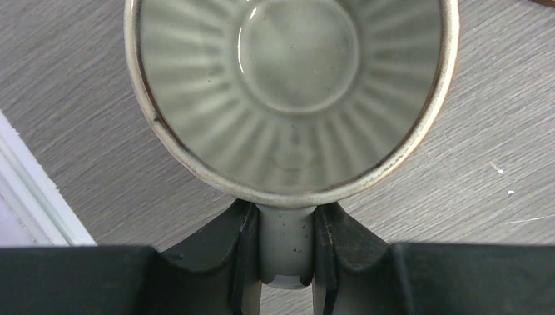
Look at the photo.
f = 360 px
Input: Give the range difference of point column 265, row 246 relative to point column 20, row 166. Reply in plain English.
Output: About -123 mm.
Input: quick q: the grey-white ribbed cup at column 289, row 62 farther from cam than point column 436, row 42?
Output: yep
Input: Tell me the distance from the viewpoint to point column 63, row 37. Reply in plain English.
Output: Estimated at 216 mm.
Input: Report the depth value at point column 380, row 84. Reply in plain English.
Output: It's roughly 127 mm from the lens.
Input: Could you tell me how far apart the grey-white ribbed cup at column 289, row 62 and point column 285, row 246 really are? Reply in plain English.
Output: About 73 mm.
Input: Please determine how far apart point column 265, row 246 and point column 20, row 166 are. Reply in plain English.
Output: Roughly 206 mm.
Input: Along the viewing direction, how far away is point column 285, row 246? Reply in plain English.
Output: Looks like 115 mm.
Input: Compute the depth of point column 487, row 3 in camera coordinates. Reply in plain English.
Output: About 187 mm from the camera.
